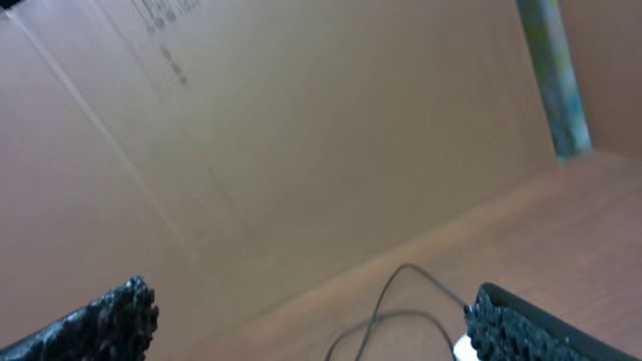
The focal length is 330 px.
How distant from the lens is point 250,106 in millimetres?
626

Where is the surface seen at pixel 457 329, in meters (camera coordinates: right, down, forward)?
(0.210, 0.226, 0.486)

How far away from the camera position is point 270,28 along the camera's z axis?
590mm

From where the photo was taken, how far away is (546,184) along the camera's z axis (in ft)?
2.24

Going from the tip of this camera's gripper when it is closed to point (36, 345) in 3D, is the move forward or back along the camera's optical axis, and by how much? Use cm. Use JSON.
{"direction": "back", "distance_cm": 3.5}

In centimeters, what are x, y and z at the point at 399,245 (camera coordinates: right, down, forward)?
(18.1, 14.7, 72.5)

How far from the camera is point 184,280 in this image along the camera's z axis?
0.72 meters

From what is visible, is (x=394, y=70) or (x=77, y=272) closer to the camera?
(x=394, y=70)

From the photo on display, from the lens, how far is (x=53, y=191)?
0.65m

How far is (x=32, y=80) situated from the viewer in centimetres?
59.0

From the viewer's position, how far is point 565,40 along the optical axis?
62.7cm

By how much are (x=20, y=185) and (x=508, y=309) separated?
0.85m

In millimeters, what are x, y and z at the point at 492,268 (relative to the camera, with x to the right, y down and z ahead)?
(299, 153, 556)

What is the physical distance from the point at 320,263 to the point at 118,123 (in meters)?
0.50

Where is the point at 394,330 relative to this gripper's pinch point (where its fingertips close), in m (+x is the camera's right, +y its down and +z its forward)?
(0.128, 0.219, 0.449)

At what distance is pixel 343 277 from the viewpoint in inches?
28.84

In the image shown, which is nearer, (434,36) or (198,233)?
(434,36)

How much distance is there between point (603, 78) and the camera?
0.60 metres

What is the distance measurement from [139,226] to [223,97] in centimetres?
32.4

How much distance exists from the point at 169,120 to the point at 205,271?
1.084 feet

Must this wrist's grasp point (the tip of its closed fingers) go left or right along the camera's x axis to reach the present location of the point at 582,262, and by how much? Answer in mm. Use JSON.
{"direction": "right", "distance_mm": 396}

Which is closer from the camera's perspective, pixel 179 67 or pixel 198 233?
pixel 179 67

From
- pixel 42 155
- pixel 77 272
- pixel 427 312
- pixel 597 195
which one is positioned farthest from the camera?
pixel 77 272

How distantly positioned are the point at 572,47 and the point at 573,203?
303 mm

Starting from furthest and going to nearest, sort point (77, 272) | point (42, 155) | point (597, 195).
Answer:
point (77, 272)
point (42, 155)
point (597, 195)

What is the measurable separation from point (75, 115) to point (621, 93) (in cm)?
100.7

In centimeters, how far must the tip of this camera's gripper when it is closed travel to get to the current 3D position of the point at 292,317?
67.2
